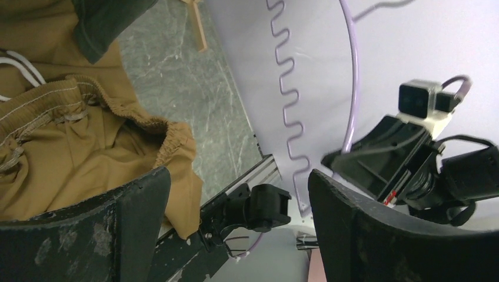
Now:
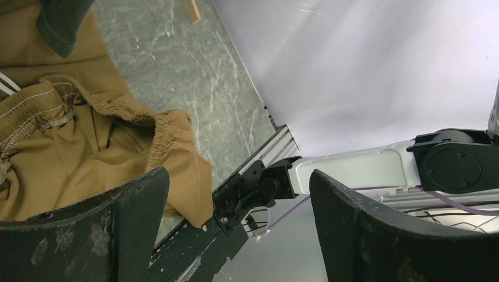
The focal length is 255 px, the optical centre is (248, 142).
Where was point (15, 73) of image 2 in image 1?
[42, 68]
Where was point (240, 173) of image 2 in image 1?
[226, 193]
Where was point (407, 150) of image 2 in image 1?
moved
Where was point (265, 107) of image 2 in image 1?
[254, 136]
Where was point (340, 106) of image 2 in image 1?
[323, 141]
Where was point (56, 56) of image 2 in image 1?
[81, 60]
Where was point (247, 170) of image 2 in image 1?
[233, 191]
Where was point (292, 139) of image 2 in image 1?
[276, 169]
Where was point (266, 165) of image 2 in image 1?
[251, 189]
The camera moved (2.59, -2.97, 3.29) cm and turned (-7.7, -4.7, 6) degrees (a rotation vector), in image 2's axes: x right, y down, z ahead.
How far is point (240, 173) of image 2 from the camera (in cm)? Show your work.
Match in image 1: (226, 193)
Lens distortion: small
Without the rotation = (226, 193) rotated by (7.7, 4.7, -6) degrees = (251, 159)
Shift in y = 159 - 173 = -14 px
Pixels from centre = 159 - 142 = 17 px
Depth = (focal length × move down - pixels from centre × move ahead) / shift = (255 × (-2.97) - 17 × 3.29) / (-14) = (-757.35 - 55.93) / (-14) = -813.28 / (-14) = 58.1 cm
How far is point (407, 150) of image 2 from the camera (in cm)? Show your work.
Match in image 1: it moved, so can't triangulate
Depth by eye ≈ 32.8 cm
